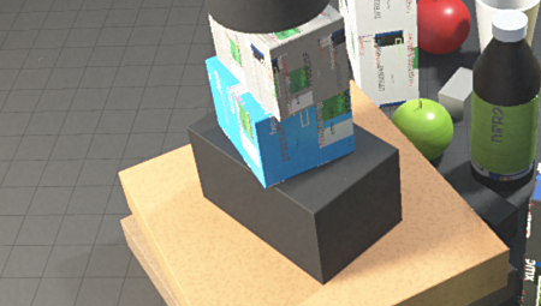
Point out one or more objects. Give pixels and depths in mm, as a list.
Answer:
- block (458, 94): 983 mm
- bottle (505, 106): 839 mm

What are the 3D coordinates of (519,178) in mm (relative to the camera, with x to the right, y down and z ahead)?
(236, 24, 901)

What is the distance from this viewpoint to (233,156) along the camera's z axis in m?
0.751

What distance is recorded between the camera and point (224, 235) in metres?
0.802

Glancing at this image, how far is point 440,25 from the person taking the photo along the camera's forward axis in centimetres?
103.5

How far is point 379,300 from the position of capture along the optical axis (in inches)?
28.83

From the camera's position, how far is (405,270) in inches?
29.54

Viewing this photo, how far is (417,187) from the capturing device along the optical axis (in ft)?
2.673

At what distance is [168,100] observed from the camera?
107.7cm

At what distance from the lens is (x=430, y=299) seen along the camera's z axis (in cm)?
74.6
